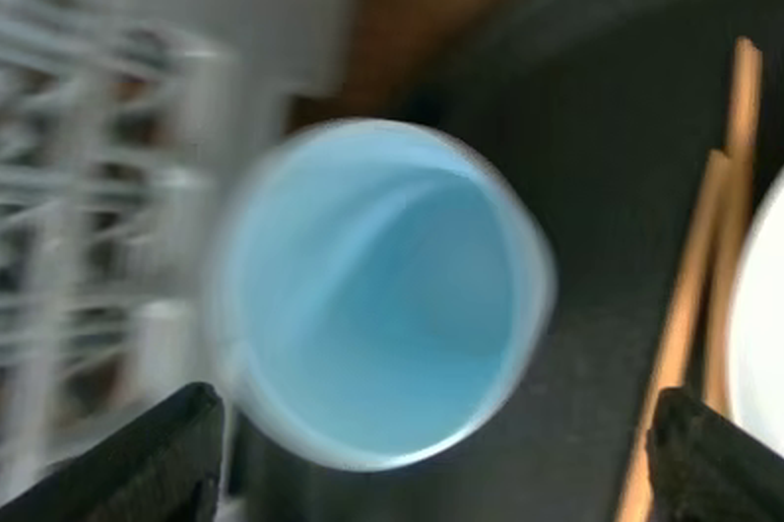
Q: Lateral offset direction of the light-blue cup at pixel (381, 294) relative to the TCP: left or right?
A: Left
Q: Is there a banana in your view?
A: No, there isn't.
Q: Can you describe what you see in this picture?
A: A light-blue cup is seen from above between two dark gripper fingers, with a pair of wooden sticks and part of a white object on a dark surface to the right, and a blurry white lattice on the left.
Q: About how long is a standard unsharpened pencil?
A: A standard unsharpened pencil is about 19 centimetres long.
